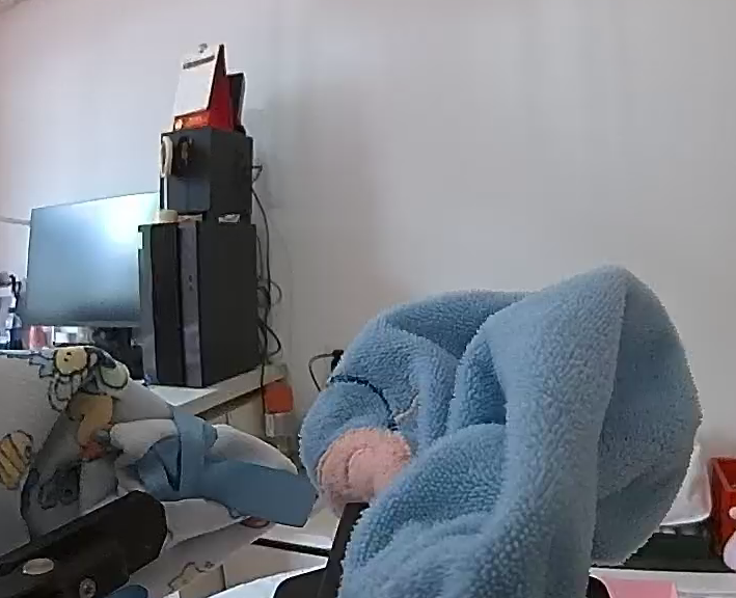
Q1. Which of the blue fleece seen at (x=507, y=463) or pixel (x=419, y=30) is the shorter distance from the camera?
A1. the blue fleece seen at (x=507, y=463)

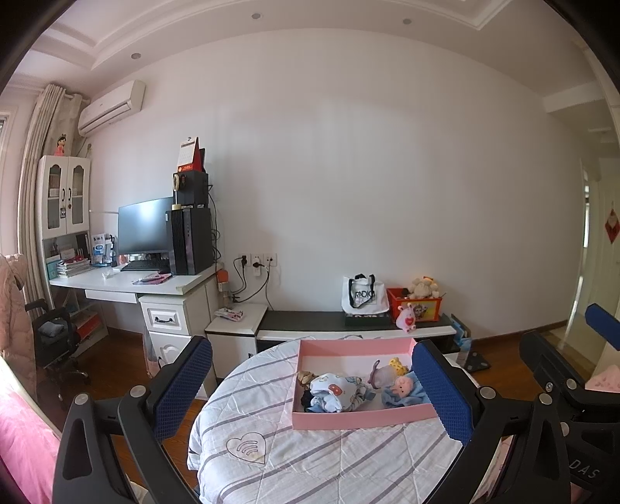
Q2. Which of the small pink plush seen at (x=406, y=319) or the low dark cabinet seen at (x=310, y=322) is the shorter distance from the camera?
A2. the small pink plush

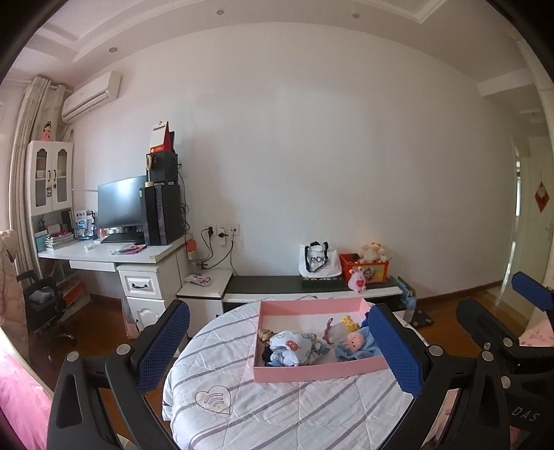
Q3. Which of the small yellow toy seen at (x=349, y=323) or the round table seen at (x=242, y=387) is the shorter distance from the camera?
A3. the round table

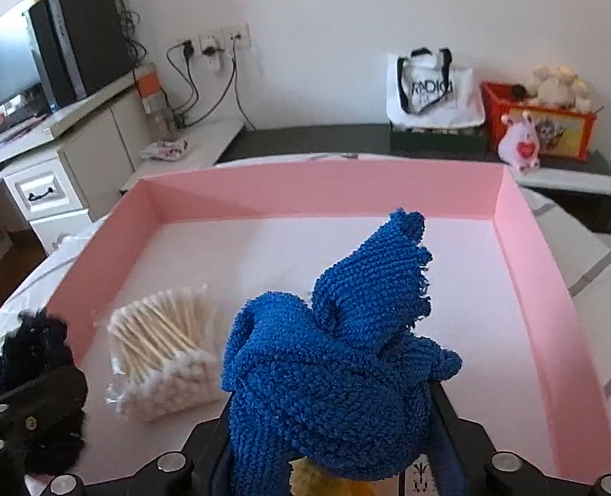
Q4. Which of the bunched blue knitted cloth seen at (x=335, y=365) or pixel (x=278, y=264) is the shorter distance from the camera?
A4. the bunched blue knitted cloth seen at (x=335, y=365)

